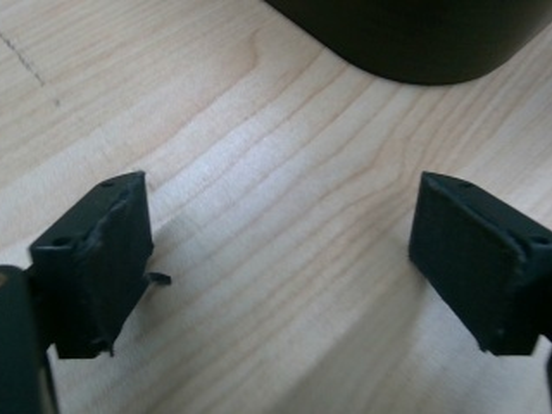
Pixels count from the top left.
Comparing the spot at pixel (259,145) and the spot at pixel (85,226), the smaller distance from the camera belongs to the spot at pixel (85,226).
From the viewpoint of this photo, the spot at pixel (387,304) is 98mm away.
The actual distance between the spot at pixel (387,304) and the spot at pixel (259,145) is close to 58mm.
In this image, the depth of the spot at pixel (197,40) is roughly 133mm.
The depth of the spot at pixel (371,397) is 89mm.
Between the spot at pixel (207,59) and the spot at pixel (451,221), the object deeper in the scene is the spot at pixel (207,59).
